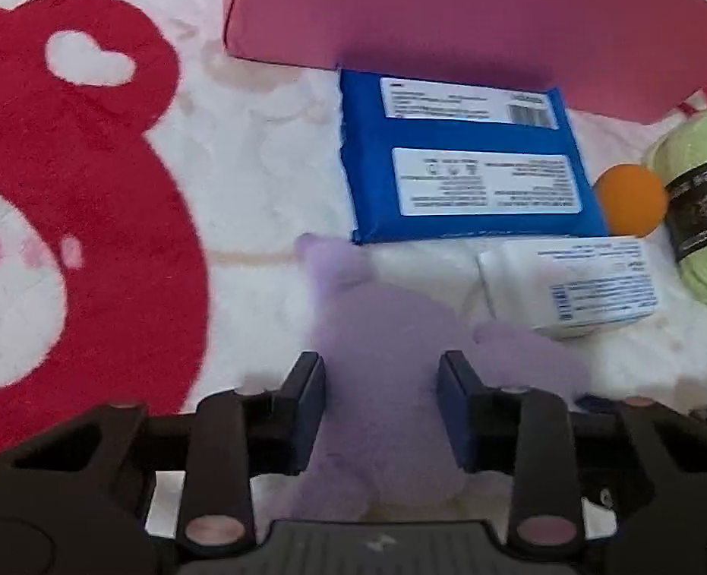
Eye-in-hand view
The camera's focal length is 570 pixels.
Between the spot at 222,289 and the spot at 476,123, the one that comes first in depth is the spot at 222,289.
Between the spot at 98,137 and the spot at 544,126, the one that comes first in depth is the spot at 98,137.
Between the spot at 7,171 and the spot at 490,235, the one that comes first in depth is the spot at 7,171.
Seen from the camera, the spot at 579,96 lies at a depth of 11.2 in.
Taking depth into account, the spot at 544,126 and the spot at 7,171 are 9.1 in apart.
